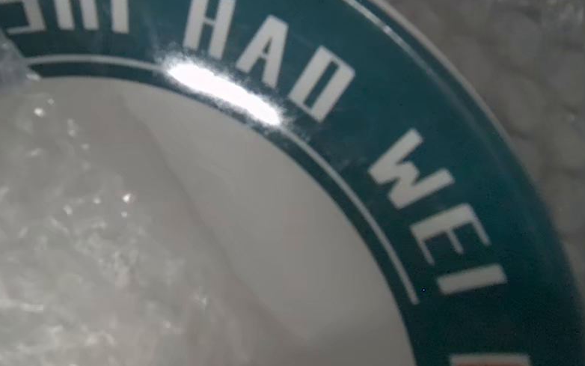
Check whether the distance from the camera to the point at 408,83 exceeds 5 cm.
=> Yes
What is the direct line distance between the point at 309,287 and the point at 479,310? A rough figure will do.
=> 3 cm
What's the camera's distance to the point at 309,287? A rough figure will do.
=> 9 cm
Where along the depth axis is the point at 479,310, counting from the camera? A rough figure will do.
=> 9 cm
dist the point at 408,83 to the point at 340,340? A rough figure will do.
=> 4 cm
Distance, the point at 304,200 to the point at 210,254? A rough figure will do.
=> 2 cm
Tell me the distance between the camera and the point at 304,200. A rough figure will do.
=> 9 cm
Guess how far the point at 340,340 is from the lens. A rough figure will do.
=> 9 cm
